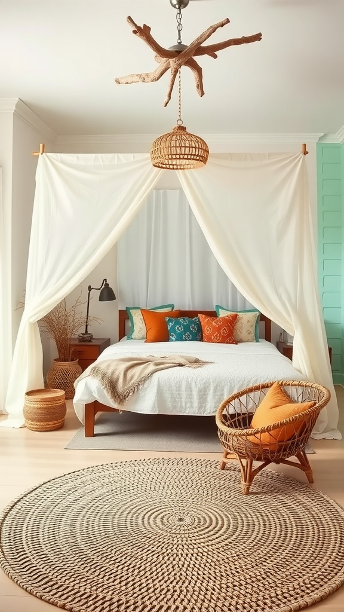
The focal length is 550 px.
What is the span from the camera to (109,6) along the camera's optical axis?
3.17 meters

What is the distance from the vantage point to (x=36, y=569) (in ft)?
7.66

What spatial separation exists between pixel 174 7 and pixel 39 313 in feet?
7.92

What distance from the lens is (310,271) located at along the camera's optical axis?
4.12 metres

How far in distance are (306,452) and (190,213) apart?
121 inches

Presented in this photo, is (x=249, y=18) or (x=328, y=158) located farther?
(x=328, y=158)

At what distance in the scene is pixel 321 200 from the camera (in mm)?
6066

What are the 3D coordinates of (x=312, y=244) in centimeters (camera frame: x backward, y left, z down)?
(-414, -106, -47)

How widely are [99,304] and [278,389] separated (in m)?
3.17

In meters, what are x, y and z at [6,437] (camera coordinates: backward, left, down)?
(-4.16, 1.26, 1.00)

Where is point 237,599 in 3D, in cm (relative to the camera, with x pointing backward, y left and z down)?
(-213, -26, 115)

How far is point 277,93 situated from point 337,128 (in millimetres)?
1379

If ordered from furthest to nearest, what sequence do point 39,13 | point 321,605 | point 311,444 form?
point 311,444, point 39,13, point 321,605

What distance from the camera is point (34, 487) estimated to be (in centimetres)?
319

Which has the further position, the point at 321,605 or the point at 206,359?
the point at 206,359

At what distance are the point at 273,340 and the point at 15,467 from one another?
11.0 ft

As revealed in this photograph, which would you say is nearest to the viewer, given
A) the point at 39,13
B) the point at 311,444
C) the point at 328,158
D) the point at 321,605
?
the point at 321,605

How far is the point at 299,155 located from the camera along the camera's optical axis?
13.5ft

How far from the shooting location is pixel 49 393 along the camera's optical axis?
14.7 feet

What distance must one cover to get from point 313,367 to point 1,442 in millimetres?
2408

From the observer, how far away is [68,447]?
394 cm

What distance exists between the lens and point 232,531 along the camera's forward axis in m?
2.68

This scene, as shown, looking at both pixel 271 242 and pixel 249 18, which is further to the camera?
pixel 271 242
